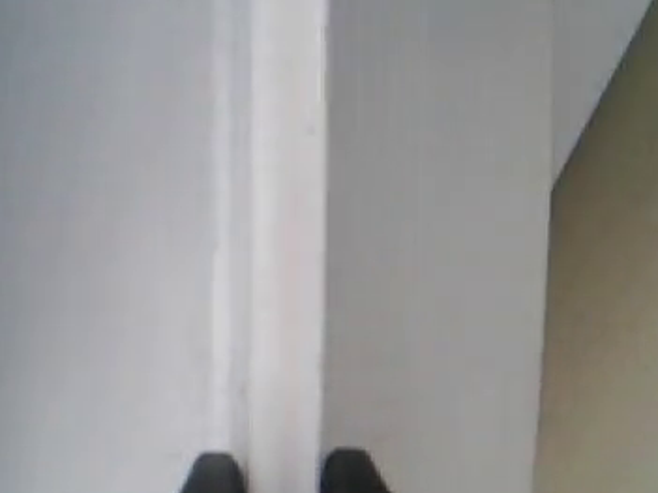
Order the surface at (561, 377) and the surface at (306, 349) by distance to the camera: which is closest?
The surface at (306, 349)
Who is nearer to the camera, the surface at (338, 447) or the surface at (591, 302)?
The surface at (338, 447)
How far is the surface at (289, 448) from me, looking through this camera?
115 mm
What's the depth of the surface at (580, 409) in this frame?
257 mm
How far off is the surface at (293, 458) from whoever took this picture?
115 mm
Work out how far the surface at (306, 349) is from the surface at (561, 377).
164 mm
